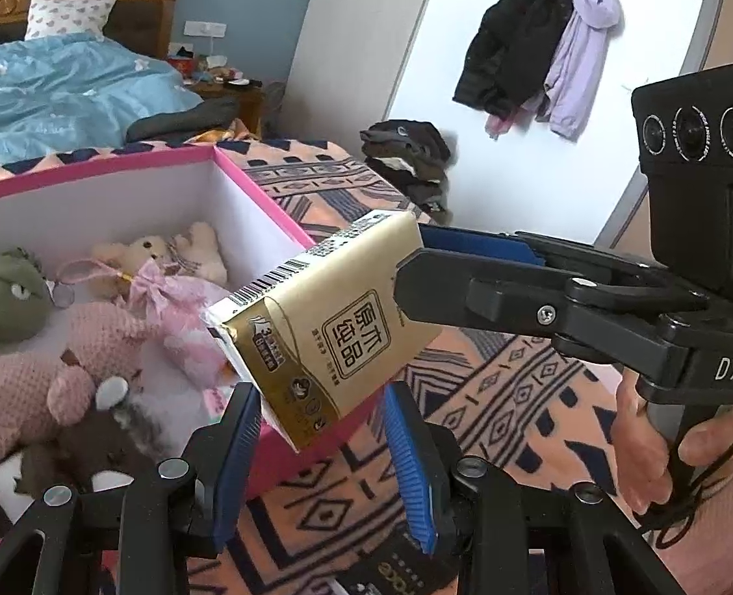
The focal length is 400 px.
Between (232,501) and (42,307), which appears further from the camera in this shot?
(42,307)

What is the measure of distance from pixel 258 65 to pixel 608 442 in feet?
8.056

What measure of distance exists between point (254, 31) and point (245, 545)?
243.0 centimetres

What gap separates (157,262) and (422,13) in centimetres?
187.0

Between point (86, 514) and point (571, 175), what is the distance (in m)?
1.580

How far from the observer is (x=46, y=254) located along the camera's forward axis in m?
0.229

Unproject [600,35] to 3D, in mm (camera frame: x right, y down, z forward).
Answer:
(848, -885, 985)

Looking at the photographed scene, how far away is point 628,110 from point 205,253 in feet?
4.722

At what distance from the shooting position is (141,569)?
0.148 feet

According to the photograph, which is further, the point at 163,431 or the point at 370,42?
the point at 370,42

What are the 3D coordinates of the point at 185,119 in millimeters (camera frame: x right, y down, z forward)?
(-368, -371, 706)

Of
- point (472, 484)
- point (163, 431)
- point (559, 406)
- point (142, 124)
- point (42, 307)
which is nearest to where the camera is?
point (472, 484)

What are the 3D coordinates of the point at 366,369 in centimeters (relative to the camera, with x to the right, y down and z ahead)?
(0.0, 2.5, 13.5)

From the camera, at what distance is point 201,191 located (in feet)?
1.001

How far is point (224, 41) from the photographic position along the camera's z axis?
1.785 meters

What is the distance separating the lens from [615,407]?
1.286 ft

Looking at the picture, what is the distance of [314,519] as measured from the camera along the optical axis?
0.714ft

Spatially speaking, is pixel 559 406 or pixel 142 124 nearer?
pixel 559 406

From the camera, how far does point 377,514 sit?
23.4cm

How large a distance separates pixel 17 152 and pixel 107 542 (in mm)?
702

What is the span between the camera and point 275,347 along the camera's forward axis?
115 millimetres

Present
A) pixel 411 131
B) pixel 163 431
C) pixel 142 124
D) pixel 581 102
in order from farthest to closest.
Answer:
pixel 411 131
pixel 581 102
pixel 142 124
pixel 163 431

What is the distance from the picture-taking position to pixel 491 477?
7.6 cm
